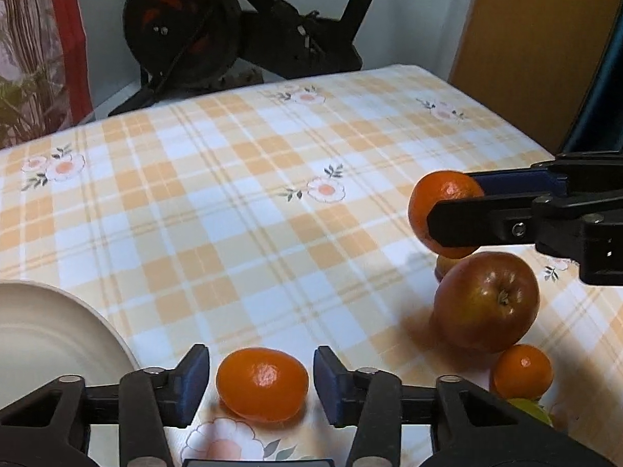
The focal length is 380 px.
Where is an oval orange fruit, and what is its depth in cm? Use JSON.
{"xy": [262, 384], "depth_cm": 16.7}
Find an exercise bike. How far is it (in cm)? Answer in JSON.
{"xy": [186, 23], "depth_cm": 108.0}
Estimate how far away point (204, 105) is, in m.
0.38
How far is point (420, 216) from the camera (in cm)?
15.1
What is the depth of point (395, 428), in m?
0.07
